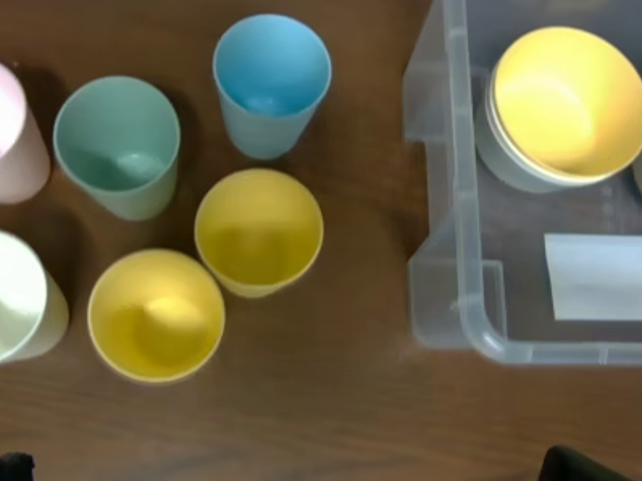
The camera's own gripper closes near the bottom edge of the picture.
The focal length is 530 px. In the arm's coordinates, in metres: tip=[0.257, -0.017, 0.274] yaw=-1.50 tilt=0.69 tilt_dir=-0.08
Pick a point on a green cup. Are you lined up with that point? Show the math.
Green cup: at (116, 128)
Spot straight below the gripper: (225, 426)
Offset right in the image ≈ -0.082 m
Offset up in the image ≈ 0.203 m
Image right, in the arm's axes = (cos(yaw), sin(yaw)) = (cos(-1.50), sin(-1.50)) = (0.071, -0.997)
Image up, in the arm's axes = (-sin(yaw), cos(yaw)) = (0.997, 0.071)
Move = offset right × image right + offset up × image up = -0.082 × (0.071, -0.997) + 0.203 × (0.997, 0.071) = (0.197, 0.096) m
Target = tip + move = (0.257, -0.017) + (0.197, 0.096) = (0.454, 0.079) m
Length of the move = √(0.197² + 0.096²) = 0.219 m
Lined up (within 0.02 m)? 0.219 ≥ 0.02, so no
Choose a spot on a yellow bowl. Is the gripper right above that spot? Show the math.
Yellow bowl: at (260, 217)
Spot straight below the gripper: (225, 426)
Offset right in the image ≈ 0.020 m
Offset up in the image ≈ 0.146 m
Image right, in the arm's axes = (cos(yaw), sin(yaw)) = (cos(-1.50), sin(-1.50)) = (0.071, -0.997)
Image up, in the arm's axes = (-sin(yaw), cos(yaw)) = (0.997, 0.071)
Move = offset right × image right + offset up × image up = 0.020 × (0.071, -0.997) + 0.146 × (0.997, 0.071) = (0.147, -0.010) m
Target = tip + move = (0.257, -0.017) + (0.147, -0.010) = (0.404, -0.027) m
Length of the move = √(0.147² + (-0.010)²) = 0.147 m
Lined up (within 0.02 m)? 0.147 ≥ 0.02, so no
